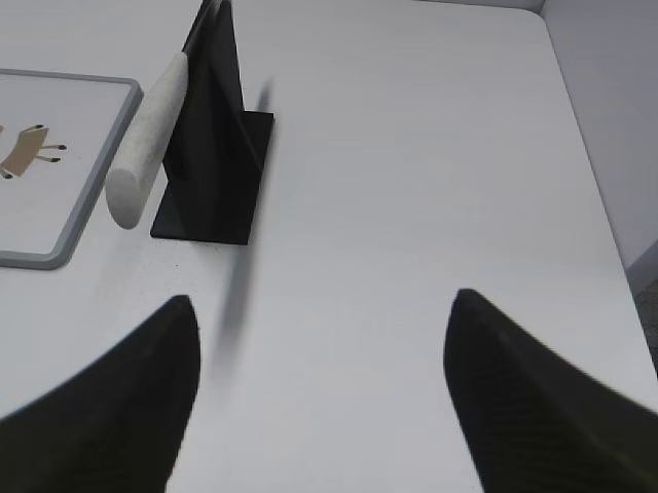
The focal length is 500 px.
Need depth of the surface at [339, 134] from the camera.
Answer:
Approx. 0.483 metres
depth check: the surface at [351, 411] beyond the surface at [576, 101]? (Y/N)
Answer:
N
Which lies at the greater depth: the surface at [222, 283] or the surface at [180, 309]?
Answer:
The surface at [222, 283]
closer to camera: the surface at [421, 334] or the surface at [421, 15]?
Answer:
The surface at [421, 334]
